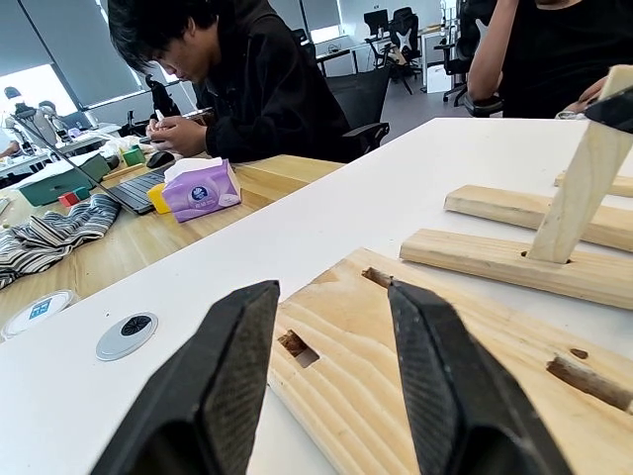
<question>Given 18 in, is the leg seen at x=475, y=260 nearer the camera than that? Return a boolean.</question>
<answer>True</answer>
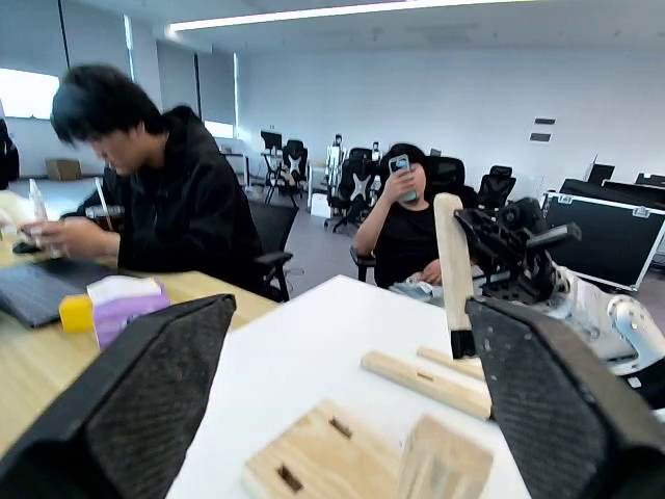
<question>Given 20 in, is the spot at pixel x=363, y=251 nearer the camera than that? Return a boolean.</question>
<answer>False</answer>
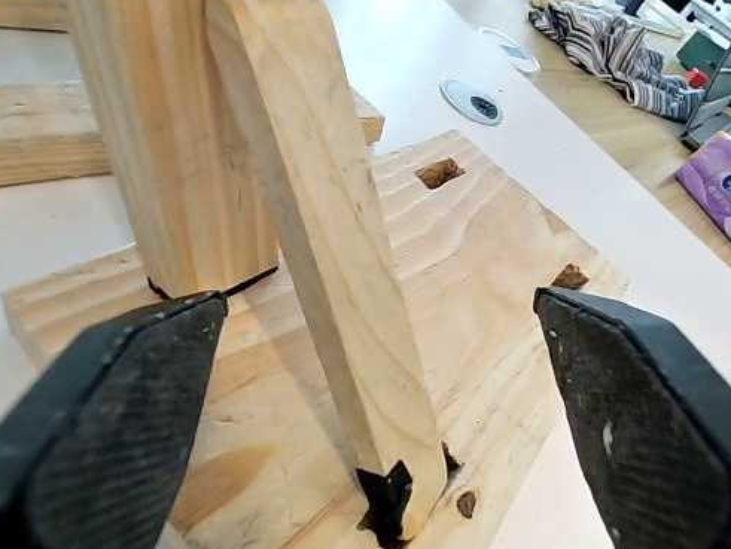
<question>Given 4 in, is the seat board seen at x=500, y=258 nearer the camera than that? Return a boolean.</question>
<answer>False</answer>
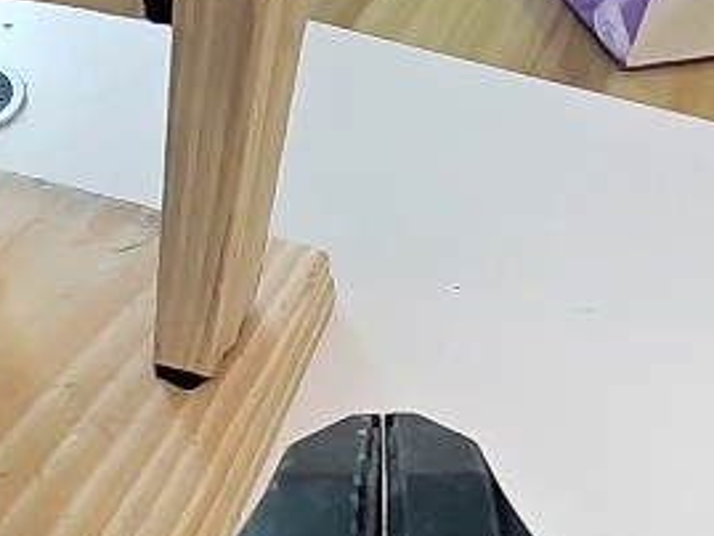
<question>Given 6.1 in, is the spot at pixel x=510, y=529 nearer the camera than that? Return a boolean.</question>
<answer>True</answer>
